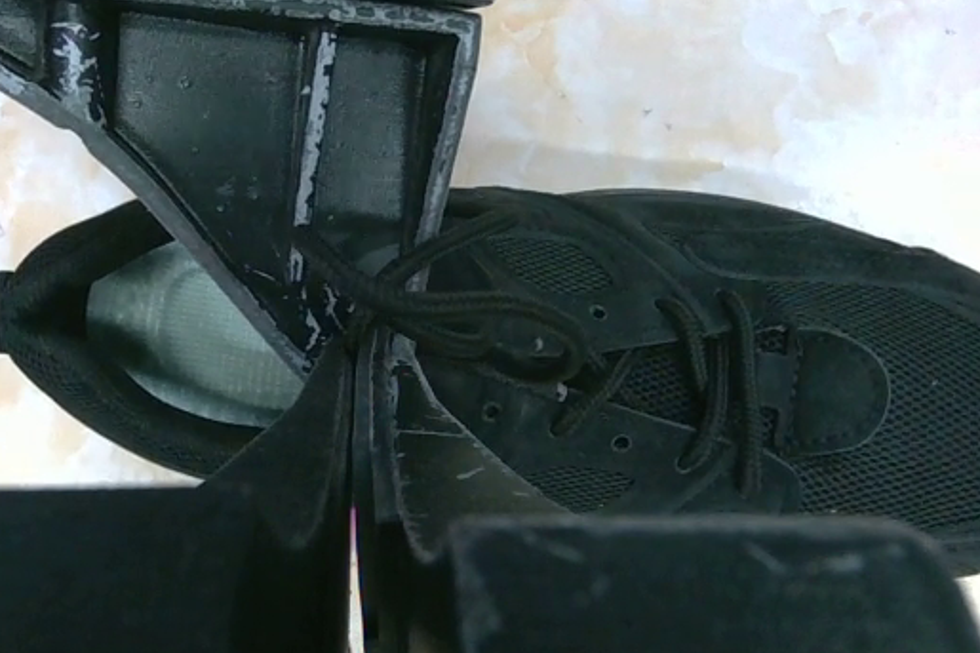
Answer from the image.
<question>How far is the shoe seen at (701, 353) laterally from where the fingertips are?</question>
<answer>7.4cm to the right.</answer>
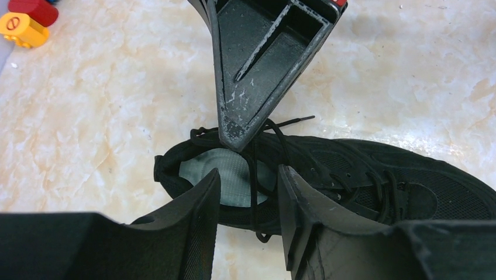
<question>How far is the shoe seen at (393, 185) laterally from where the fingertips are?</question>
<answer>10.2cm to the right.</answer>
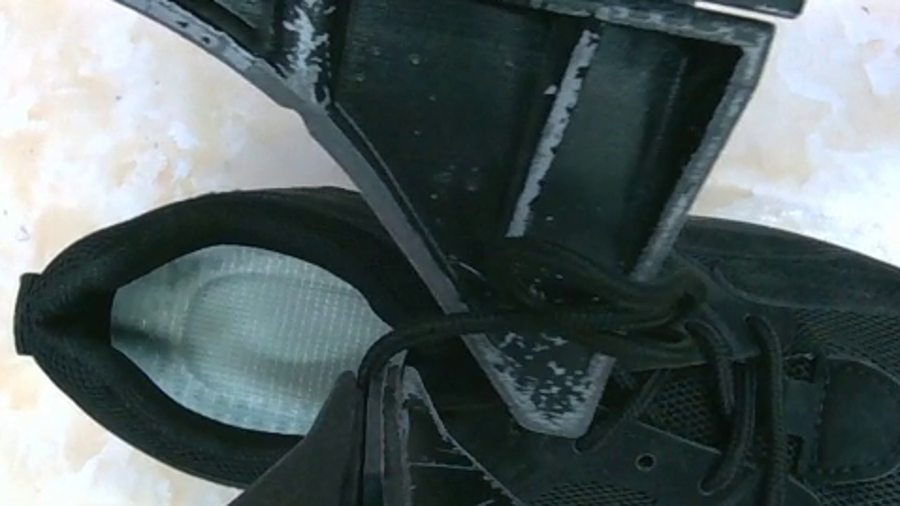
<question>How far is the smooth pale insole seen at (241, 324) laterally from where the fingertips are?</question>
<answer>4.1cm to the left.</answer>
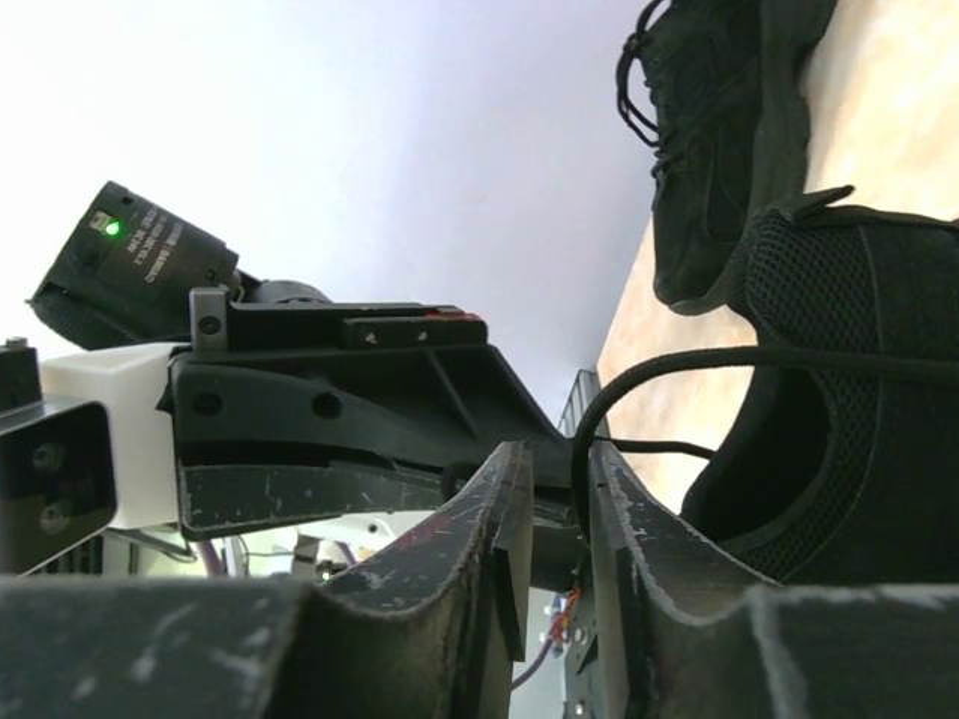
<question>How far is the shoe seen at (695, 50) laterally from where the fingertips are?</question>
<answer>7.7cm to the right.</answer>
